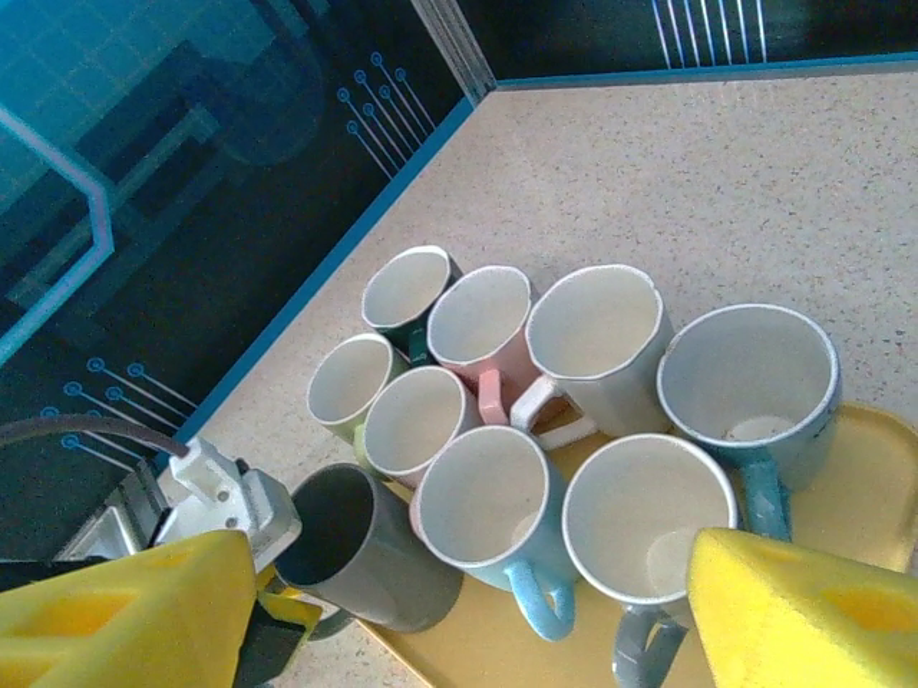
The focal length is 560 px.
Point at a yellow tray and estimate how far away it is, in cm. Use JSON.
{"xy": [489, 639], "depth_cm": 36.5}
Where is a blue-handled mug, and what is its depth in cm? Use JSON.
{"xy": [495, 525], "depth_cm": 37.0}
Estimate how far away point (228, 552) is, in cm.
8.5
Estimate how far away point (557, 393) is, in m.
0.33
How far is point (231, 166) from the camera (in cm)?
69.2
